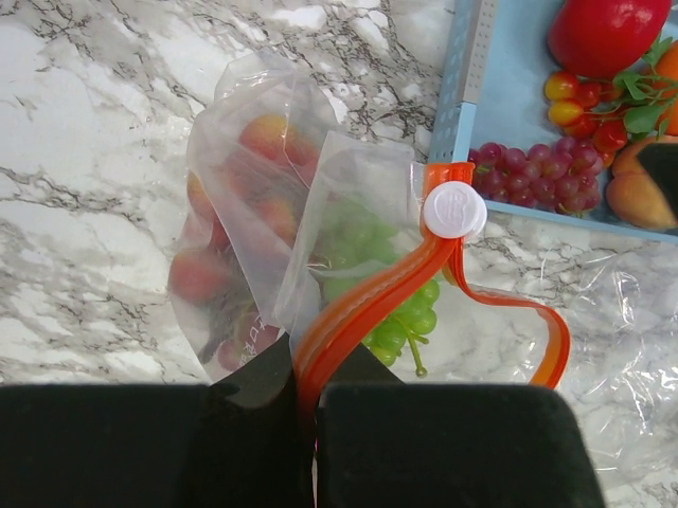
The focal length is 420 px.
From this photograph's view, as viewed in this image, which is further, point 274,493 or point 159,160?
point 159,160

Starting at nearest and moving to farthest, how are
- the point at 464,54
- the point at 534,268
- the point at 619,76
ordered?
the point at 464,54
the point at 619,76
the point at 534,268

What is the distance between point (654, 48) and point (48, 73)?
46.3cm

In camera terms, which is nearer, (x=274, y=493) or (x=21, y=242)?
(x=274, y=493)

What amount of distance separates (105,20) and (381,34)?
8.05 inches

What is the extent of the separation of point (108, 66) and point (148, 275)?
6.14 inches

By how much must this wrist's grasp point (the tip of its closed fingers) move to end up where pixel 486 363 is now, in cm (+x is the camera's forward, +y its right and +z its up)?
(25.2, 14.6, -8.2)

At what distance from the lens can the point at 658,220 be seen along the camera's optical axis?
1.129 feet

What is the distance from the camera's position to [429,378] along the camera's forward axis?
0.391m

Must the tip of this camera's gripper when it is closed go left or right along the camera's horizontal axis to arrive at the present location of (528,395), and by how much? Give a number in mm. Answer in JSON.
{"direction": "right", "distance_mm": 22}

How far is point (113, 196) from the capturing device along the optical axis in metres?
0.311

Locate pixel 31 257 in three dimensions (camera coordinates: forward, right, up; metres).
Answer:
(0.306, -0.232, 0.001)

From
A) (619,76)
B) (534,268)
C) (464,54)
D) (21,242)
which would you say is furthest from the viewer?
(534,268)

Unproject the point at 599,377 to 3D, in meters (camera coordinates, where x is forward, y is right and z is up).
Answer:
(0.432, 0.269, -0.124)

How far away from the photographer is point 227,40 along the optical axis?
1.016 ft

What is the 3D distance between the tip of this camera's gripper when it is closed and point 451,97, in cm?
22.4

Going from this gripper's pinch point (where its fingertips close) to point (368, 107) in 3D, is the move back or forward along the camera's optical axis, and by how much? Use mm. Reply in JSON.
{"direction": "forward", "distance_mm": 190}

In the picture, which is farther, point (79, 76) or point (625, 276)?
point (625, 276)

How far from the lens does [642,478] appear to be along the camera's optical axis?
46.8 centimetres

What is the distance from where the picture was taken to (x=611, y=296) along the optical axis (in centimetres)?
41.9

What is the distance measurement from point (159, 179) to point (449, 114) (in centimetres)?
22.3

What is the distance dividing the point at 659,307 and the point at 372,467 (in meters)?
0.524

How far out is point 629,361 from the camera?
0.437 meters

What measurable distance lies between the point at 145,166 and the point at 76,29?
0.335 feet

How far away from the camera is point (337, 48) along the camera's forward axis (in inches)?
12.86

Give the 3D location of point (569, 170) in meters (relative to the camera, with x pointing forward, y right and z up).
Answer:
(0.344, 0.189, 0.074)

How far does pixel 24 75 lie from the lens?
0.287 meters
